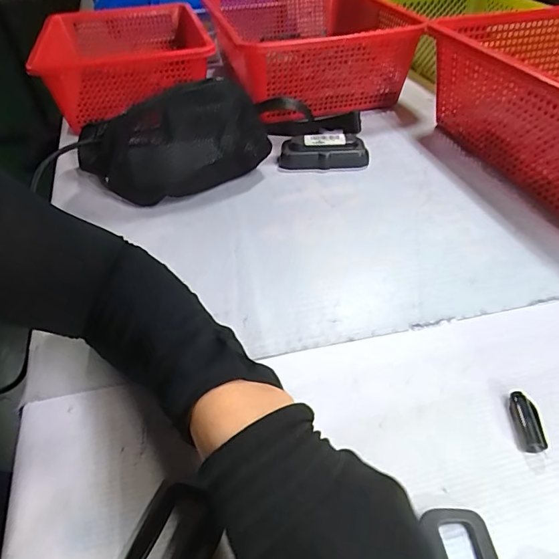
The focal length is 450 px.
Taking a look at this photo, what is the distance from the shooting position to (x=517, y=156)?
49.5cm

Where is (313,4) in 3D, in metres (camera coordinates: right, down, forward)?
(0.063, -0.500, 0.814)

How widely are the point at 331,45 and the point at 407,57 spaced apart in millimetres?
182

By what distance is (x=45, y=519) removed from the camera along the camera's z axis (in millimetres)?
259

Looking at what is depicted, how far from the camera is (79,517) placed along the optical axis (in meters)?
0.26

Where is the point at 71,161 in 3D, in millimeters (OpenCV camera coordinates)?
(-268, -152, 578)

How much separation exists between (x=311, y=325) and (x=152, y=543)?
18.4 cm

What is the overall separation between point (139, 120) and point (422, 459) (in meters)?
0.42

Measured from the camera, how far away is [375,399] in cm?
31.0

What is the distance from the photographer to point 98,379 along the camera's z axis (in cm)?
32.4

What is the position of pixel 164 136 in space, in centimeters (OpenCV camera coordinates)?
(-12.5, -15.6, 48.8)

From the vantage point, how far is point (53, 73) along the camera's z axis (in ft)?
1.92

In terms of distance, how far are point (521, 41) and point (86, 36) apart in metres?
0.74

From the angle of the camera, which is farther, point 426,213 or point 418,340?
point 426,213

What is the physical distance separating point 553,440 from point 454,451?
6.5 cm

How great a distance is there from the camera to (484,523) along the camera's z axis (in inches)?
9.77

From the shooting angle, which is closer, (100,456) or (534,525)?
(534,525)

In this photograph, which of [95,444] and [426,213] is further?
[426,213]

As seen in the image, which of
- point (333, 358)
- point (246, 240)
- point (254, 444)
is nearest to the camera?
point (254, 444)

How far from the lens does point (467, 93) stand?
0.57 metres

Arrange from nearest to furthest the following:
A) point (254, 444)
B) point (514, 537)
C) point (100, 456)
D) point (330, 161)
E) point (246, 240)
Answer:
point (254, 444), point (514, 537), point (100, 456), point (246, 240), point (330, 161)

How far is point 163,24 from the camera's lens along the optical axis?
2.634ft

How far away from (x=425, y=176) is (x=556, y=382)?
0.30 m
